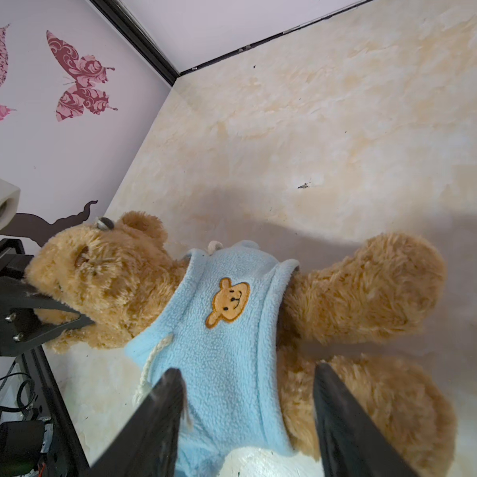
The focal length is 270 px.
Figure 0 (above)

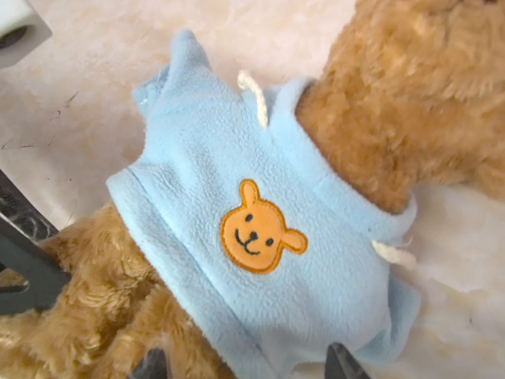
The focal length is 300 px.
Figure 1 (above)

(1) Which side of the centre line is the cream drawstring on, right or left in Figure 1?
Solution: Right
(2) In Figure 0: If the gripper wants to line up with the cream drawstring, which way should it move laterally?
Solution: Left
